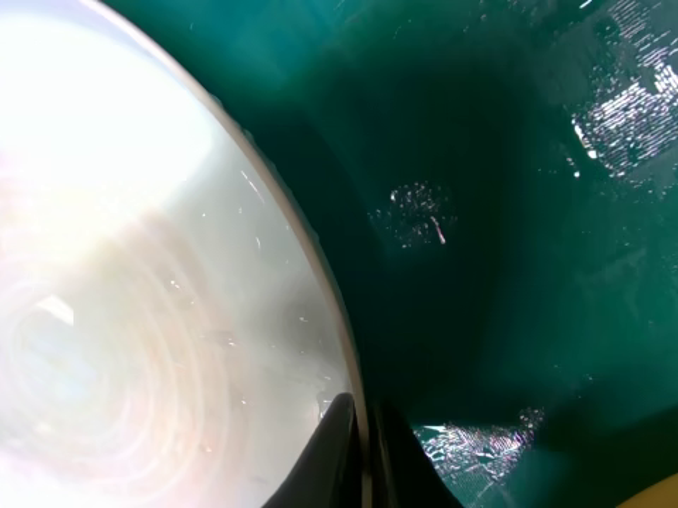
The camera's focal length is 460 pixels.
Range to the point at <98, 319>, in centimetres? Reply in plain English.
12 cm from the camera.

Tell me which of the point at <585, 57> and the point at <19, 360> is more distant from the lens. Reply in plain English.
The point at <19, 360> lies farther out.

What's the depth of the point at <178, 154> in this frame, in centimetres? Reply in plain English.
Looks like 10 cm.

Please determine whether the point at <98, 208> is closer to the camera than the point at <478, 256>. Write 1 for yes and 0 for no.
0

